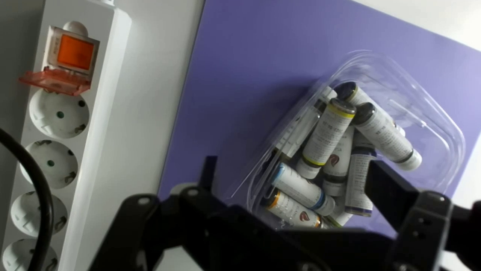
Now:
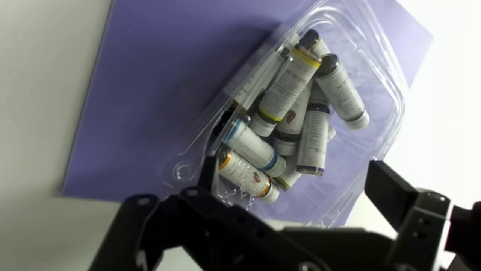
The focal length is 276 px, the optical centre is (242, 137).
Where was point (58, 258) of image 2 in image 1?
out of view
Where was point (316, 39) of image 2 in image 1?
[353, 90]
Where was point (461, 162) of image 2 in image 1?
out of view
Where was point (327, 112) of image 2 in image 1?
[373, 154]
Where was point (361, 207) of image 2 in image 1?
hidden
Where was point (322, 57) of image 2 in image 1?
[357, 107]
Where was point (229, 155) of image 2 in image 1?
[277, 195]
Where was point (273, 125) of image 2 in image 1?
[317, 169]
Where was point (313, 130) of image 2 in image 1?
[358, 172]
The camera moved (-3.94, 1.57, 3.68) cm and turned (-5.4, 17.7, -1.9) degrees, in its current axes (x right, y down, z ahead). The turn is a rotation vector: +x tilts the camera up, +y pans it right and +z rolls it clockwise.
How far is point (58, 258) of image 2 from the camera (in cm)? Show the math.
Same point in image 1: out of view, so can't triangulate
Depth by eye ≈ 22.3 cm
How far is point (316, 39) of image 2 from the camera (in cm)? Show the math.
Same point in image 1: (353, 90)
Lens distortion: small
With the camera's turn undone = (353, 90) rotated by (5.4, -17.7, 1.9) degrees = (265, 69)
Disparity in x = 265 - 316 = -51 px
Pixels from centre = 265 - 242 = 23 px
Depth = (focal length × move right - pixels from centre × move ahead) / disparity = (276 × (-3.94) - 23 × 3.68) / (-51) = (-1087.44 - 84.64) / (-51) = -1172.08 / (-51) = 23.0 cm
